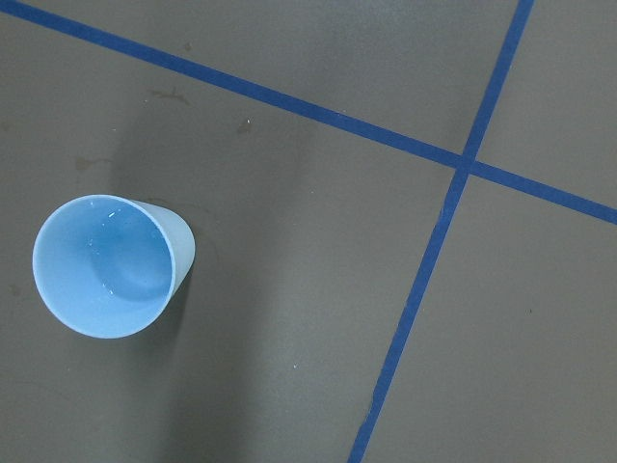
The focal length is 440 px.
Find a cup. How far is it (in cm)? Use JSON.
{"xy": [112, 256], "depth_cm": 30.5}
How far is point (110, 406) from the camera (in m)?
0.33
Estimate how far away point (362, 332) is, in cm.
32.4
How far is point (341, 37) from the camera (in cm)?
30.2
